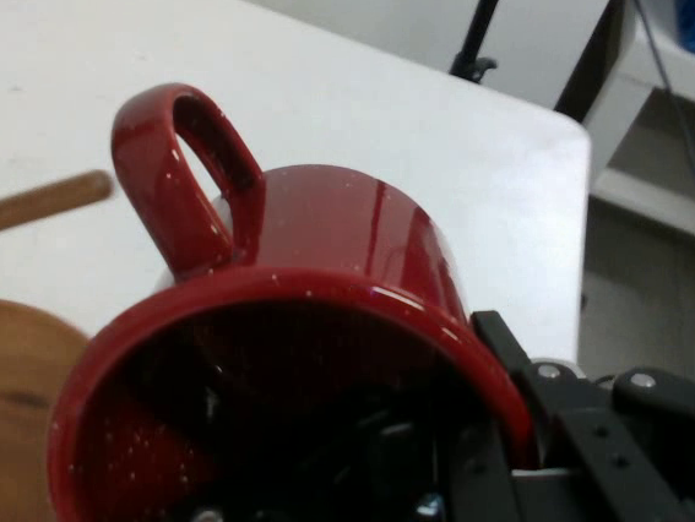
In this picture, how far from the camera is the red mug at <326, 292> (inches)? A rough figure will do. 5 in
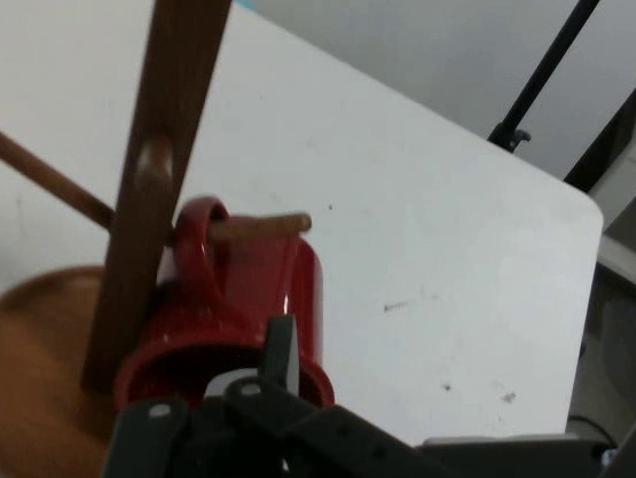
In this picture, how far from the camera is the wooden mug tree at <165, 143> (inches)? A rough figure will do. 9 in
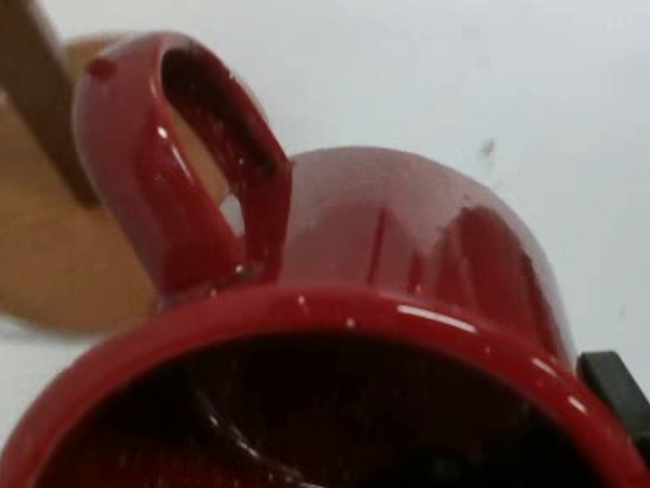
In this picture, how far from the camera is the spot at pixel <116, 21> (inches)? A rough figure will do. 20 in
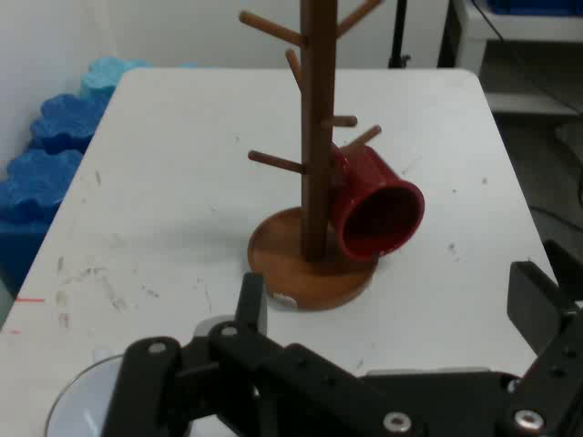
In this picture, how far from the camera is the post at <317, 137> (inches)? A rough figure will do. 19 in
